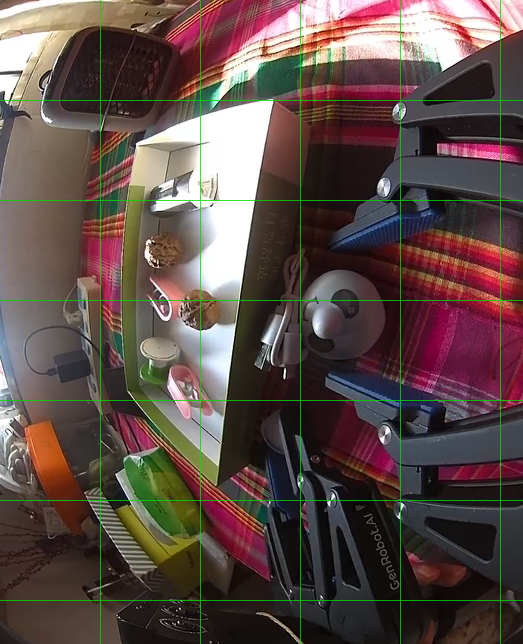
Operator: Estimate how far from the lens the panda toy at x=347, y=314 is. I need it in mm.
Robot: around 111 millimeters
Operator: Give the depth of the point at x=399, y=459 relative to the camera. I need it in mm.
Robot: around 67 millimeters
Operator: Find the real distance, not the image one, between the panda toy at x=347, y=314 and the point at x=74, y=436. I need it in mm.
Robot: around 660 millimeters
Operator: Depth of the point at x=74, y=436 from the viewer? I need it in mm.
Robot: around 479 millimeters
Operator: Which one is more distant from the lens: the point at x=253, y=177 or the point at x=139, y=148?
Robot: the point at x=139, y=148
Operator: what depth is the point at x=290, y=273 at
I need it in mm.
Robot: around 132 millimeters
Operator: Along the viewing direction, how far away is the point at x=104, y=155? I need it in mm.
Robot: around 327 millimeters
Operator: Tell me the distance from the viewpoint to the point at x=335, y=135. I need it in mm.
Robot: around 112 millimeters
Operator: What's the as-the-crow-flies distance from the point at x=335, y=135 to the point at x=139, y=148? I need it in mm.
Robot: around 162 millimeters
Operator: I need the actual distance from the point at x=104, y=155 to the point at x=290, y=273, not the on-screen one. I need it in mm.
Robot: around 419 millimeters
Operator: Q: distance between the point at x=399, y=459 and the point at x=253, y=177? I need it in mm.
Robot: around 162 millimeters
